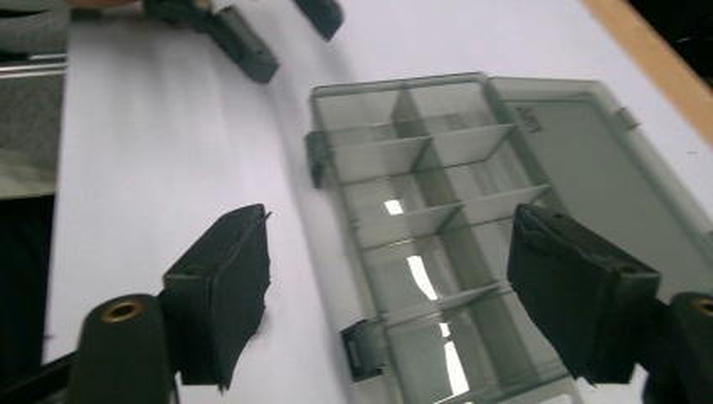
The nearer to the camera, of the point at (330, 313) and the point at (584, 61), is the point at (330, 313).
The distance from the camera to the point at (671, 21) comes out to 119.0 cm.
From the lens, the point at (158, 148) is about 24.4 cm away.
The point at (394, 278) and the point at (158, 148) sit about 17.8 cm from each other.
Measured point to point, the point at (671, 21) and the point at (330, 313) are 157.6 cm apart.
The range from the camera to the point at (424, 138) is 22.7 cm.
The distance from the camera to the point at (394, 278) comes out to 22.6 cm.
